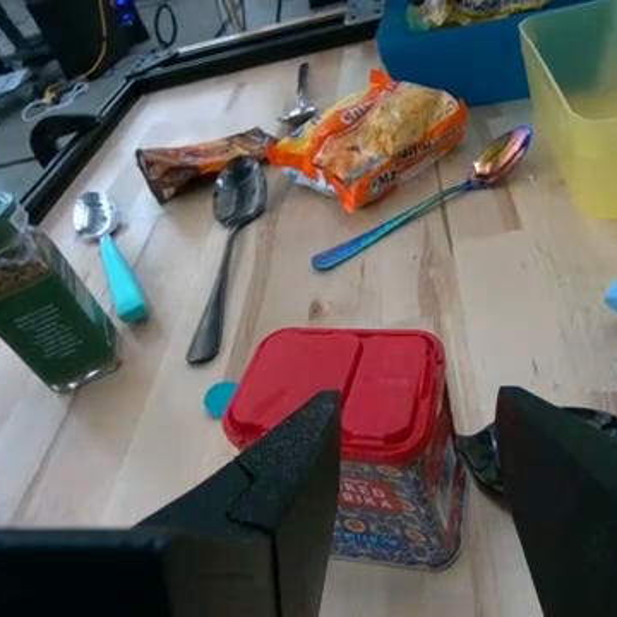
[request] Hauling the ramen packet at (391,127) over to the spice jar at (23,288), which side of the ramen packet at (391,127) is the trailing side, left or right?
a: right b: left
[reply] a
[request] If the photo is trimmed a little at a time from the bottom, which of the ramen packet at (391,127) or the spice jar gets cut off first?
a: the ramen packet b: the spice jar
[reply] b
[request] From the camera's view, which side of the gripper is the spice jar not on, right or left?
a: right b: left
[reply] a
